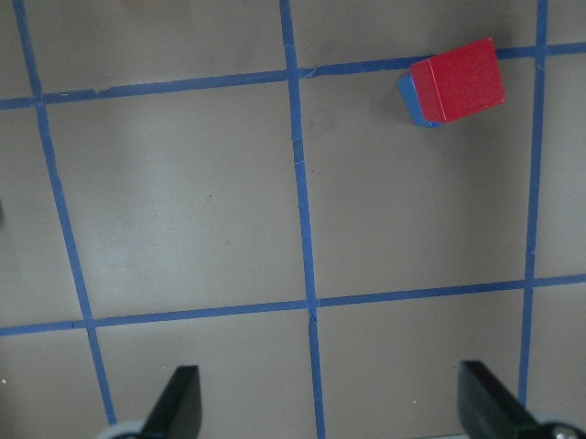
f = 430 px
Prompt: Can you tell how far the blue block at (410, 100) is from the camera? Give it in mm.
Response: About 390mm.

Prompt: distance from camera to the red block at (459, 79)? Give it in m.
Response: About 0.32m.

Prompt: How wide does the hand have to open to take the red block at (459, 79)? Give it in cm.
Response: About 6cm.

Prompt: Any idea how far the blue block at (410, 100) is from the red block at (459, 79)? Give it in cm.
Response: About 7cm.

